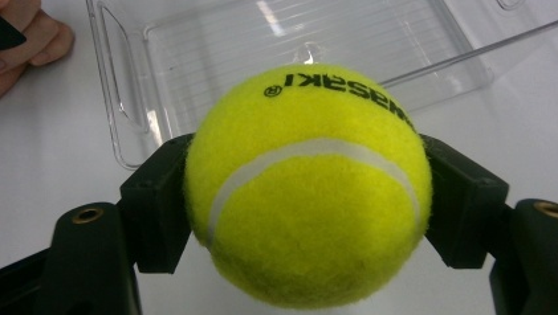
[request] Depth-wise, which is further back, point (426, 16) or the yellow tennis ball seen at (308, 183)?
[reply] point (426, 16)
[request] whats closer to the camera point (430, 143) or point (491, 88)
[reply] point (430, 143)
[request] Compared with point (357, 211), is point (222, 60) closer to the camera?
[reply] no
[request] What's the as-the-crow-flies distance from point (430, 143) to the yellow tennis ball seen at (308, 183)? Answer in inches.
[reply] ~2.1 inches
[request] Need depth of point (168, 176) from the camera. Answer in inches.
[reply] ~2.9 inches
